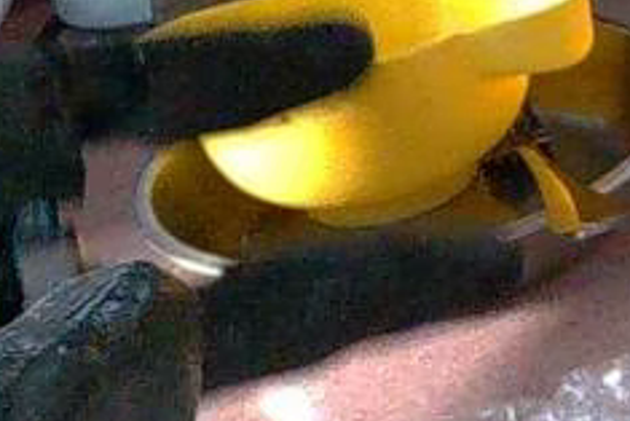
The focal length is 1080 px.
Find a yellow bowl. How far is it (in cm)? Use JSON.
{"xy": [376, 172], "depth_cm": 28.3}
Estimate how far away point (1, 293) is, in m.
0.185
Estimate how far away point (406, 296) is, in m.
0.206
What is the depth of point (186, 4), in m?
0.459
